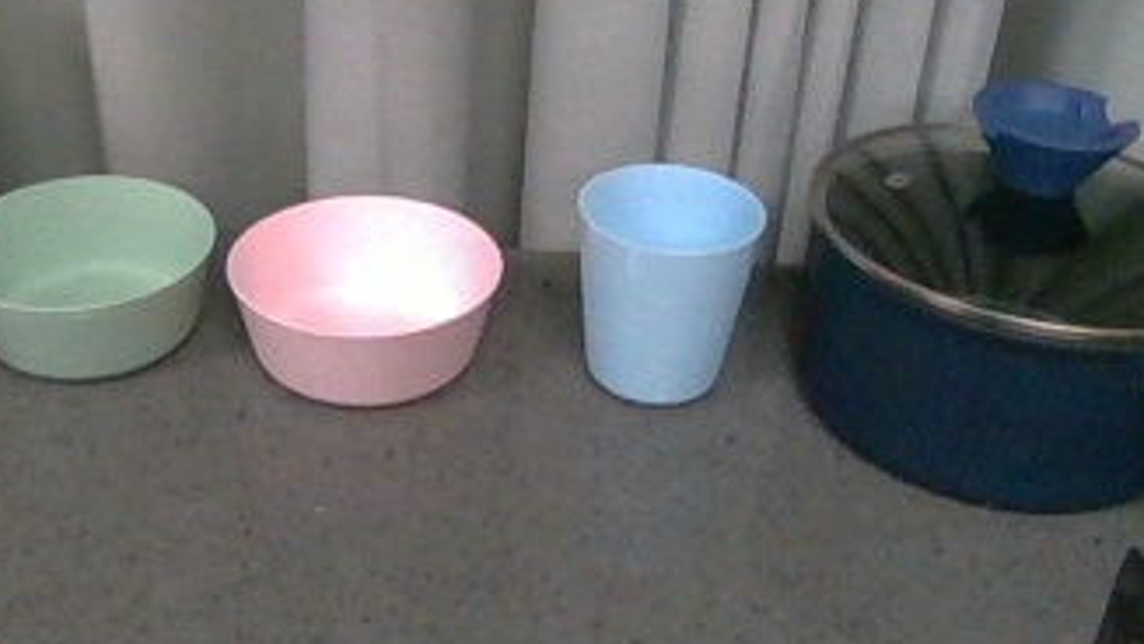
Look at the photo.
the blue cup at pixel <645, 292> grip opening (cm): 6.5
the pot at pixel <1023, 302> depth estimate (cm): 49.0
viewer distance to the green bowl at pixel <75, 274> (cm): 65.0
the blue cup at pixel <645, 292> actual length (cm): 10.1
